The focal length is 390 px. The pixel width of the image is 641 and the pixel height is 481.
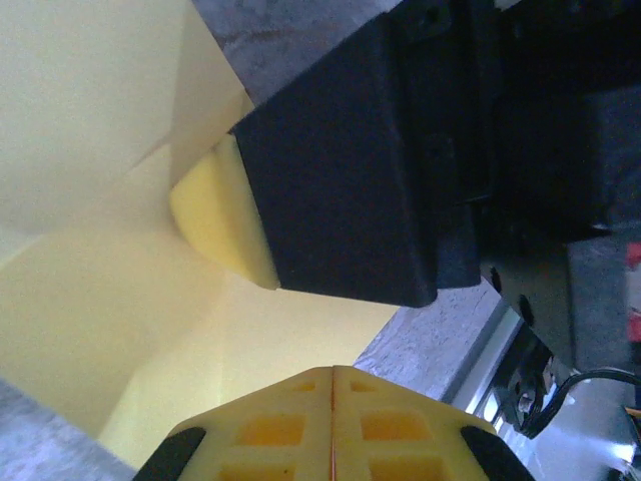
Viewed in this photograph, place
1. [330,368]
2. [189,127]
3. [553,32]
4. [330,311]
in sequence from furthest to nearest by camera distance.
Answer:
[330,311]
[189,127]
[330,368]
[553,32]

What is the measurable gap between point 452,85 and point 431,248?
3.3 centimetres

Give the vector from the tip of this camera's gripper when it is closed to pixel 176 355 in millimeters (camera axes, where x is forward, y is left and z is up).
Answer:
(23, 46, 1)

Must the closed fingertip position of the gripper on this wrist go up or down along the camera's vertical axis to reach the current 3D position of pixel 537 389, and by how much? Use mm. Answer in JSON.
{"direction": "down", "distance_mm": 74}

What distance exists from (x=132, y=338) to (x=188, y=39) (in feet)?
0.275

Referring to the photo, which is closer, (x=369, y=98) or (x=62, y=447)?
(x=369, y=98)

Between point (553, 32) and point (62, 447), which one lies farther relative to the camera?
point (62, 447)

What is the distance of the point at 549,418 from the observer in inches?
10.28

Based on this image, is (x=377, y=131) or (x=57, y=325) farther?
(x=57, y=325)

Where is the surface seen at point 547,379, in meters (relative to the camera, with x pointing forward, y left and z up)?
(0.285, -0.162, -0.101)

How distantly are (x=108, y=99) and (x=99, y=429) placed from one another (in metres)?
0.086

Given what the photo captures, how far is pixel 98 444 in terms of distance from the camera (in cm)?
10.5

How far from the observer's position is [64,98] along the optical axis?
9.1 centimetres

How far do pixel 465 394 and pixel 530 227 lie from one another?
0.688ft

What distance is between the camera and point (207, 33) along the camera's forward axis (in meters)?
0.111

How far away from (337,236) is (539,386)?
0.279 m

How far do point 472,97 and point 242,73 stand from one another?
0.237 ft

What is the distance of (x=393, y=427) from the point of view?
72mm

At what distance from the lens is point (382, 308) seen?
0.580 ft

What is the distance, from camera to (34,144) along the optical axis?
0.088 metres

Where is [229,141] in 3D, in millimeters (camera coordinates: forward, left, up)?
(78, 19, 20)

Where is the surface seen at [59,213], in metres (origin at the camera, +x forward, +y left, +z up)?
(0.093, 0.064, 0.006)

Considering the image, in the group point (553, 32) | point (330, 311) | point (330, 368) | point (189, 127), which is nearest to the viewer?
point (553, 32)

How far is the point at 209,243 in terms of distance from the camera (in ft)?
0.321

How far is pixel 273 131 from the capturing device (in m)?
0.076

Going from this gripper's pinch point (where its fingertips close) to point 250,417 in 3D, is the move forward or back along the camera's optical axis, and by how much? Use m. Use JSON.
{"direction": "back", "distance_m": 0.024}

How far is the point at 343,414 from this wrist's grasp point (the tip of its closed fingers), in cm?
2.5
